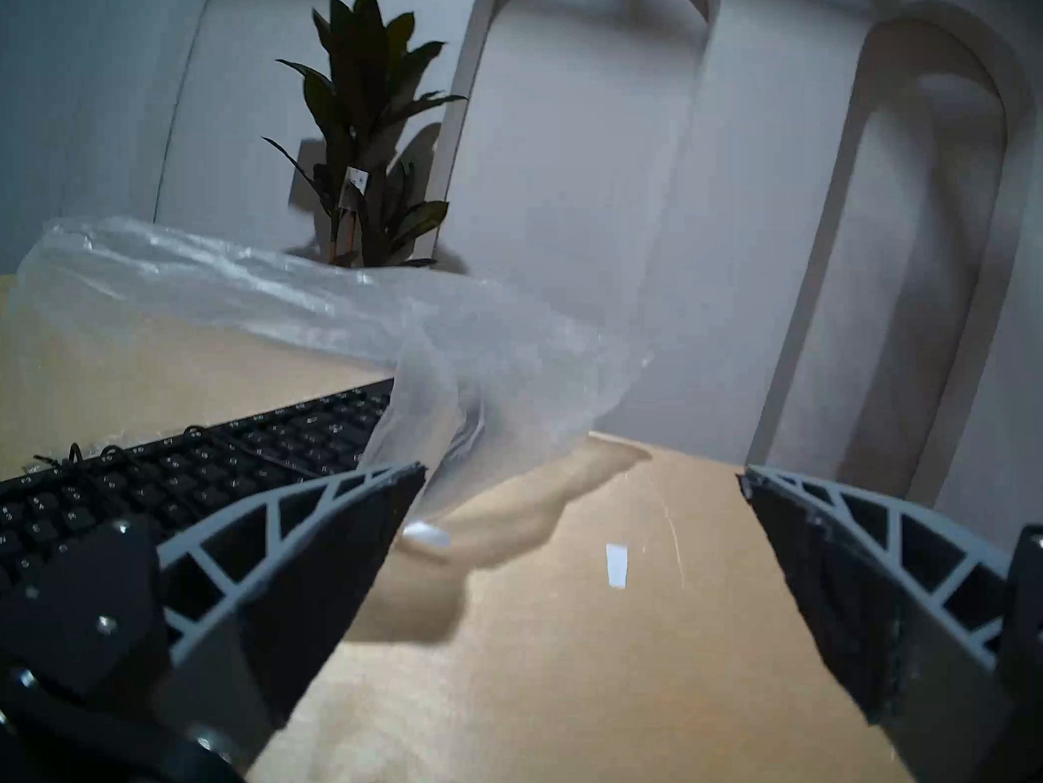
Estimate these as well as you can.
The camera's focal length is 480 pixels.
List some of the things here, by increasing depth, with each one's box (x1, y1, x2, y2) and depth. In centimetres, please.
1. small white paper piece: [402, 520, 450, 548]; 29.3 cm
2. small white paper piece: [606, 544, 628, 589]; 32.2 cm

